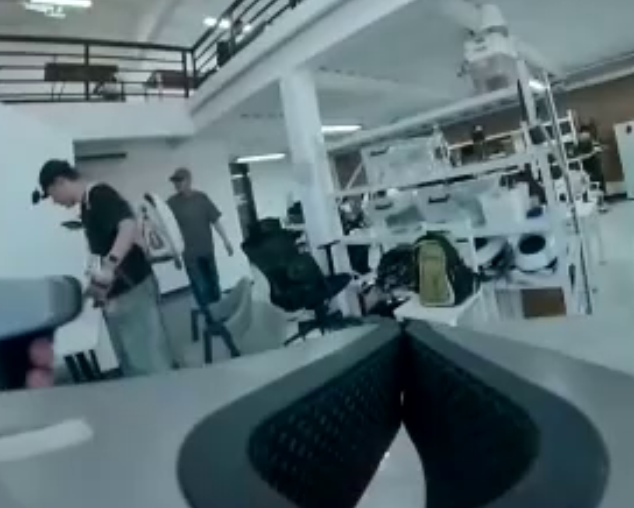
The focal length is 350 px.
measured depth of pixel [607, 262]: 10ft
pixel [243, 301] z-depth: 7ft
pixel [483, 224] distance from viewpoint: 7ft
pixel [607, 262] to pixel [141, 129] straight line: 19ft
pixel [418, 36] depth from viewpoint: 10ft
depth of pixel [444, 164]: 7ft
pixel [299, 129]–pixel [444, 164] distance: 5ft
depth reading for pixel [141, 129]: 15ft
